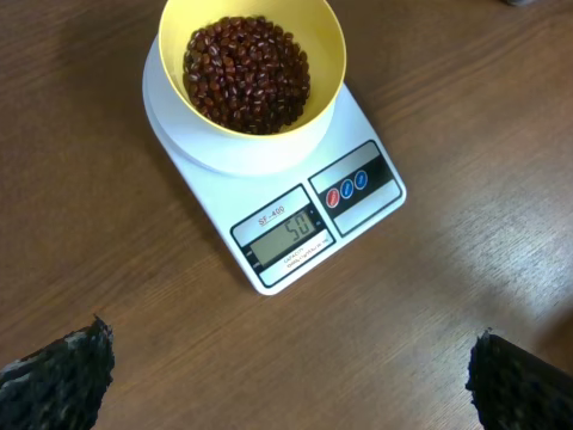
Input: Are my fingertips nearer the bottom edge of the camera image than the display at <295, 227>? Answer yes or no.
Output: yes
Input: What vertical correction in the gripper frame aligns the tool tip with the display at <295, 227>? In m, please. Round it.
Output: down: 0.07 m
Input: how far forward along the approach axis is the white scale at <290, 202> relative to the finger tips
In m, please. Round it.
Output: roughly 0.21 m
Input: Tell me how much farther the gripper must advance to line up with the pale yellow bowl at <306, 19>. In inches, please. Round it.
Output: roughly 10 in
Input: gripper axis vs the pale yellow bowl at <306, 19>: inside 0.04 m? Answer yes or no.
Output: no
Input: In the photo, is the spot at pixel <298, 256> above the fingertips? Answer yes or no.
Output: yes
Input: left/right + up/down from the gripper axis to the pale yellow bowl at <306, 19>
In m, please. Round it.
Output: right: 0.01 m; up: 0.08 m
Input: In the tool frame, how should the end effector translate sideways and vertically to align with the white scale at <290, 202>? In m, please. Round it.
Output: left: 0.01 m; down: 0.05 m
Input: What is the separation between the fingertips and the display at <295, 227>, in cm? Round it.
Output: roughly 21 cm
